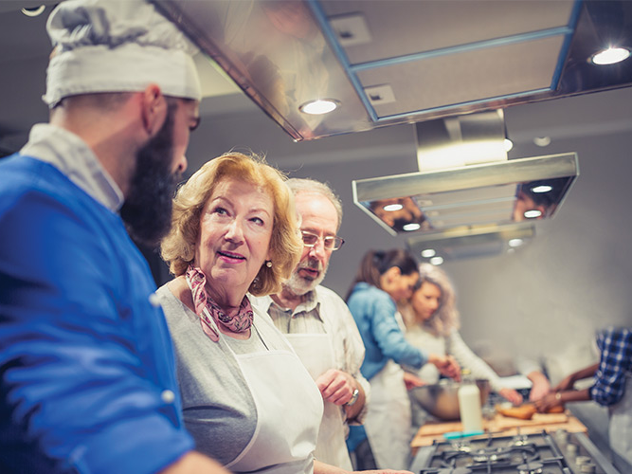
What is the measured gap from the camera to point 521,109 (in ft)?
14.3

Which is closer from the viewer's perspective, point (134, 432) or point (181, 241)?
point (134, 432)

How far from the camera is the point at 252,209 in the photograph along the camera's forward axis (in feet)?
3.94

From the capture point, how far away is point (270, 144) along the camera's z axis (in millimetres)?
4378

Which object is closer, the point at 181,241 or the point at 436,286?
the point at 181,241

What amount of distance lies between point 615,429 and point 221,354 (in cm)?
250

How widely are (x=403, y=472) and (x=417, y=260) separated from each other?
11.9 feet

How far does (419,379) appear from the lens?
3.20 m

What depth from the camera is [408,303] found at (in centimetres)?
361

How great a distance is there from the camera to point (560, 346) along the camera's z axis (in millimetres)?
4681

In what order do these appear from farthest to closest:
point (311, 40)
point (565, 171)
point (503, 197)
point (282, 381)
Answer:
point (503, 197), point (565, 171), point (282, 381), point (311, 40)

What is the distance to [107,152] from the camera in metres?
0.73

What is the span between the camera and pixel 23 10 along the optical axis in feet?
8.38

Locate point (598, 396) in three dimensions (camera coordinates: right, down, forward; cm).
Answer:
(129, 73, 284)

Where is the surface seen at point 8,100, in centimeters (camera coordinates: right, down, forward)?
(-169, -74, 348)

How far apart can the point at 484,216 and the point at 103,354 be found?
6.60 feet

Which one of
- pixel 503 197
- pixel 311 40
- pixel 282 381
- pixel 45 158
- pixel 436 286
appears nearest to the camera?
pixel 45 158

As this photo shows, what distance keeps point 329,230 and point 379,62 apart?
0.76 metres

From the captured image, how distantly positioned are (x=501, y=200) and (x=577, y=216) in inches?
124

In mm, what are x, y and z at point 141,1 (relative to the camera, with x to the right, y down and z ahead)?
(-212, -286, 769)

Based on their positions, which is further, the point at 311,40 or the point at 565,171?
the point at 565,171

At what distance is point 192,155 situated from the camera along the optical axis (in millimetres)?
3988

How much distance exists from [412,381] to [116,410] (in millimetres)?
2689
